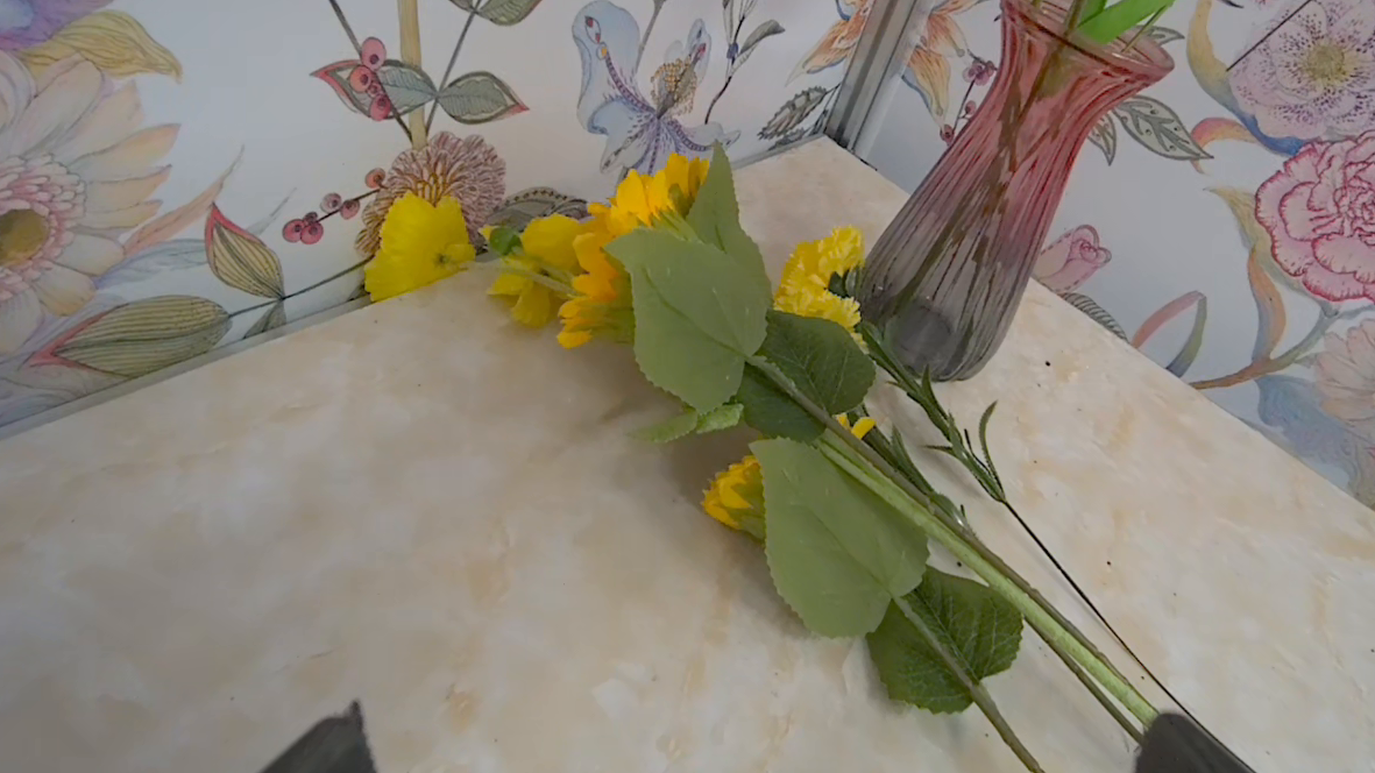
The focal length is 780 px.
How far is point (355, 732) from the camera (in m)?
0.09
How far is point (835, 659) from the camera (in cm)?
34.0
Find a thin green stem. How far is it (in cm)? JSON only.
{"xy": [919, 621], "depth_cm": 33.9}
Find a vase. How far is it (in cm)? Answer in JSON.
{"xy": [949, 262], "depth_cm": 47.7}
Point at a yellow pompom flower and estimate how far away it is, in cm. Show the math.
Pixel: (422, 233)
Edge pixels: (377, 252), (465, 227)
Size in pixels = √((465 - 377)² + (252 - 227)²) = 91 px
True size ≈ 4.7 cm
Distance = focal length · true size / size in pixels = 780 · 4.7 / 91 = 40.3 cm
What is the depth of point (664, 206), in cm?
35.6
